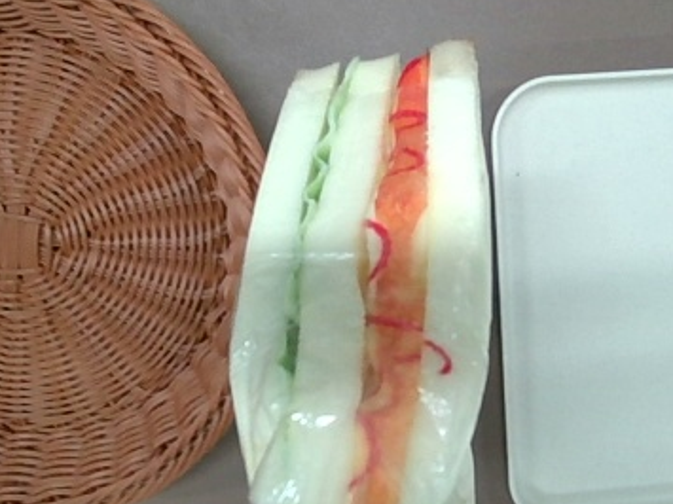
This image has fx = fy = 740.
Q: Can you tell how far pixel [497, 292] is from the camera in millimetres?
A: 420
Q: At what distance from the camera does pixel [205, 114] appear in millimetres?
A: 360
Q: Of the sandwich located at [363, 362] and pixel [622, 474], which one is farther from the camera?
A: pixel [622, 474]
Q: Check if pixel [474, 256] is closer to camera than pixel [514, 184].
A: Yes
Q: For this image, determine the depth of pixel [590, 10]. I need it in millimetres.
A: 397
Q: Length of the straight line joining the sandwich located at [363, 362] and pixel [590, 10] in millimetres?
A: 331
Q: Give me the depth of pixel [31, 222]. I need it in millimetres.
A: 410
